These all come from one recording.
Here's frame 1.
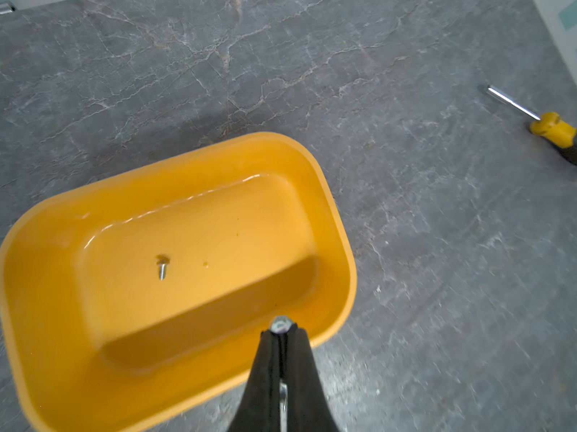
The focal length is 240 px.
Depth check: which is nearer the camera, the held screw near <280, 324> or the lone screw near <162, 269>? Pretty sure it's the held screw.
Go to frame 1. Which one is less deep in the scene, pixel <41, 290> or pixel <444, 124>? Pixel <41, 290> is closer to the camera.
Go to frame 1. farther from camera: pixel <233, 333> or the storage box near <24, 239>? Probably pixel <233, 333>.
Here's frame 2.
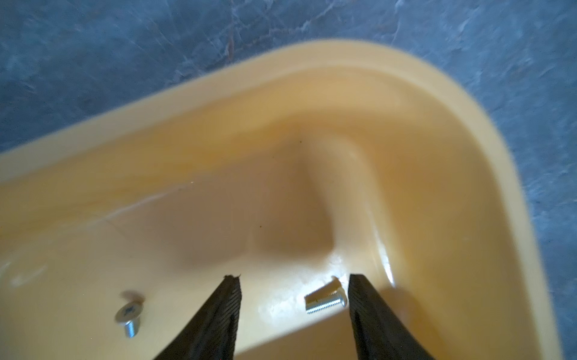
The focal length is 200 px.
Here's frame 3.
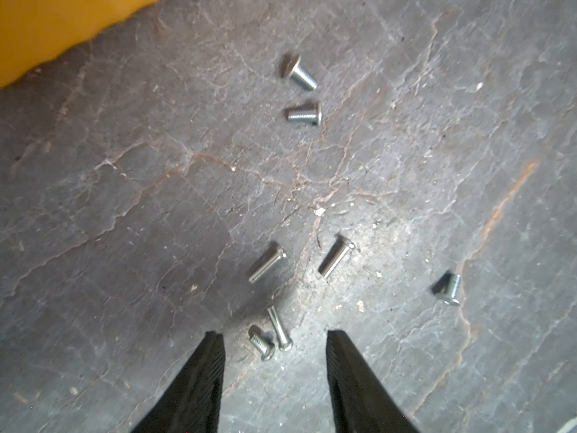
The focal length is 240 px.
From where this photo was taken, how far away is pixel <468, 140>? Its depth is about 14.0cm.
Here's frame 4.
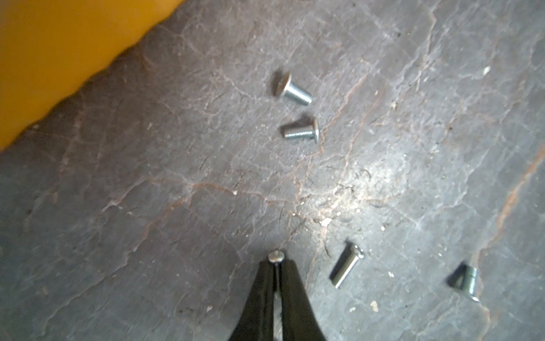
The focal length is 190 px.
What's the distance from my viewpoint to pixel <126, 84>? Maybe 8.2cm.
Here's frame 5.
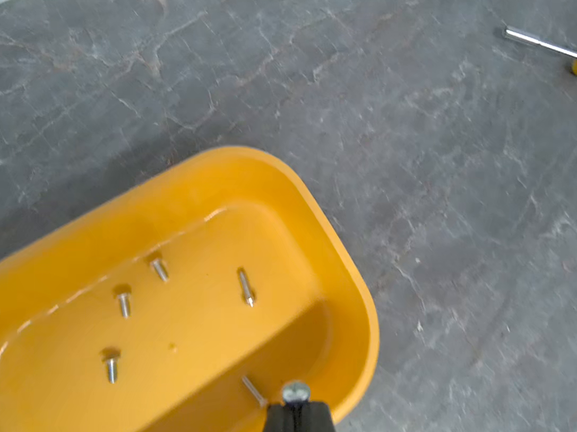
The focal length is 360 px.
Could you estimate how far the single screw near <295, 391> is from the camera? 9.3cm or so.
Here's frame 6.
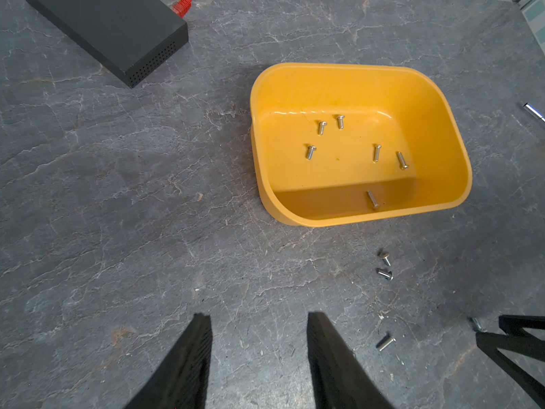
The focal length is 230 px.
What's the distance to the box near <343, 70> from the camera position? Its depth is about 26.1cm.
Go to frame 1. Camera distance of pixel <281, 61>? That's 28.2cm.
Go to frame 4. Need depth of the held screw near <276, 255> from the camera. Close to 9.5cm.
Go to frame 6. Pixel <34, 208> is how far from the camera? I'd estimate 20.1cm.
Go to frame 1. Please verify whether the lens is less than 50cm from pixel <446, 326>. Yes
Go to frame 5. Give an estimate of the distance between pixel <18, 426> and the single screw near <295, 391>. They're about 23.5cm apart.
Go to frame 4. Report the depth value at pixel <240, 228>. It's about 9.3cm away.
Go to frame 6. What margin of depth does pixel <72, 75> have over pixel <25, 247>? 4.5cm more distance.
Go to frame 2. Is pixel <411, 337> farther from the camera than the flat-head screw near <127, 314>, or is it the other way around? The more distant is the flat-head screw near <127, 314>.
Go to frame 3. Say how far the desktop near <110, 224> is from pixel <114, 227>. Approximately 0.2cm.
